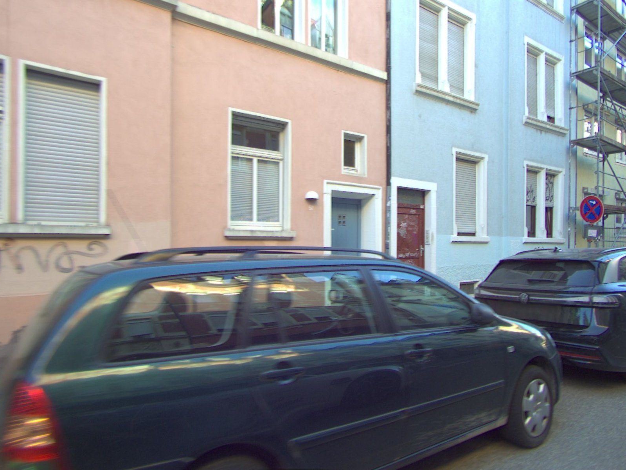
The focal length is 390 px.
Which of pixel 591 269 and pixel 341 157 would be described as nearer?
pixel 591 269

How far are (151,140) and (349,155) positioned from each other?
171 inches

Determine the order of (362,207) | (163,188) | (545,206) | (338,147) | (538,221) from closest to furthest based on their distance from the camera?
(163,188) → (338,147) → (362,207) → (538,221) → (545,206)

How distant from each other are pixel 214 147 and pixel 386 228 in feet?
13.5

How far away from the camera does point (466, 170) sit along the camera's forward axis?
34.1 feet

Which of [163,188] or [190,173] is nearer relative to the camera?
[163,188]

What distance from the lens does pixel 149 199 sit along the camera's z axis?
5.45 meters

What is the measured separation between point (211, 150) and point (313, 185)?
2036mm

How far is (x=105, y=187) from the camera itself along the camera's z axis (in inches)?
202

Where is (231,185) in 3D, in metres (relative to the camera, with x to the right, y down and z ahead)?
(-1.43, -0.83, 6.66)

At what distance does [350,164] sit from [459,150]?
3.60 metres

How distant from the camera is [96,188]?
5206 mm

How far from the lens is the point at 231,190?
666 cm

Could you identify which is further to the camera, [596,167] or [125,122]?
[596,167]

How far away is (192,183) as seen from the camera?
19.7 feet

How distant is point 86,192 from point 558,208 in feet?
43.2

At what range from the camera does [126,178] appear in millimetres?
5295

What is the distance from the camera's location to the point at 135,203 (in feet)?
17.5

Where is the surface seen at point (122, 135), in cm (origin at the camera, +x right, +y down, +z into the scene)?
(-264, -133, 525)

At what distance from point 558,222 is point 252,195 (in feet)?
34.7

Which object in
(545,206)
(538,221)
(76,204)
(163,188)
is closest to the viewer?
(76,204)

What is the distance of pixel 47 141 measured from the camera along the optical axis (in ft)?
16.0

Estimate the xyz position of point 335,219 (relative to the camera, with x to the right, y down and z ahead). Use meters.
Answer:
(0.47, -0.30, 8.16)
